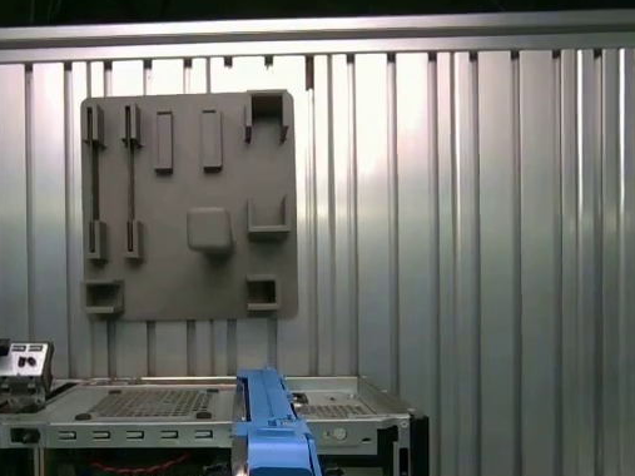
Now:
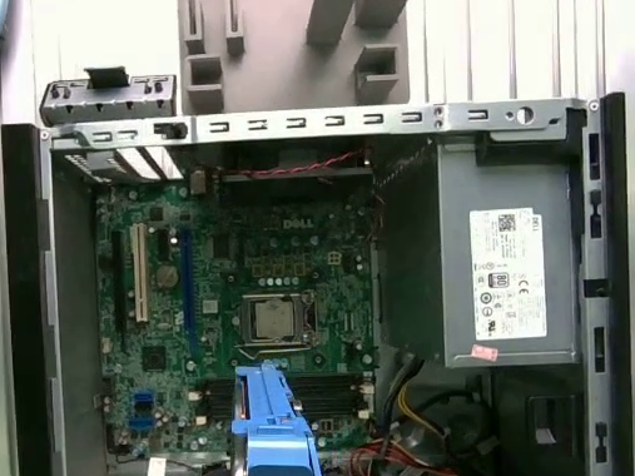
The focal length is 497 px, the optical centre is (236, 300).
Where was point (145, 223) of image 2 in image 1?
hidden
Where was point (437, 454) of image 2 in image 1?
out of view
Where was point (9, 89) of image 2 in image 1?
out of view
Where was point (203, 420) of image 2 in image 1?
out of view
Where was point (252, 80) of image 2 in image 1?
[151, 287]
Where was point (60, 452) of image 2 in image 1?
out of view
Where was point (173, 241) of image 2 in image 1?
hidden
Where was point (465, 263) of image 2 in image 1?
out of view
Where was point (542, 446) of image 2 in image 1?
out of view
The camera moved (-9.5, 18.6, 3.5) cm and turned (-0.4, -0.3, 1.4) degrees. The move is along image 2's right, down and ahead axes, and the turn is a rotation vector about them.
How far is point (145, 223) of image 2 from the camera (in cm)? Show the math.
In image 1: hidden, so can't triangulate
Estimated depth ≈ 44.3 cm
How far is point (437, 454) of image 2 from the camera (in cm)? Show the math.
In image 1: out of view, so can't triangulate
Estimated depth ≈ 44.7 cm
